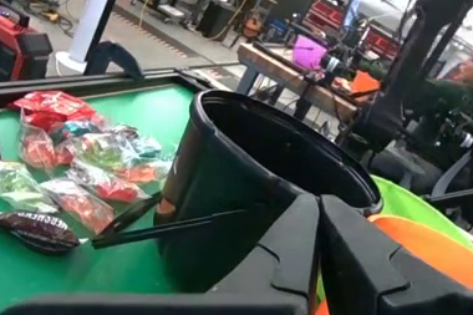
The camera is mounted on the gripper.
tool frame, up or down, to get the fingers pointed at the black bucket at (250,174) down
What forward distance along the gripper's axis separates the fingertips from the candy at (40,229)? about 15.1 centimeters
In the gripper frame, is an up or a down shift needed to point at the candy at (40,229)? down
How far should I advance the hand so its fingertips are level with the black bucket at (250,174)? about 11.9 centimeters
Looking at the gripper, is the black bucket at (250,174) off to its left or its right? left
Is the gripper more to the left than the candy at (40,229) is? nope
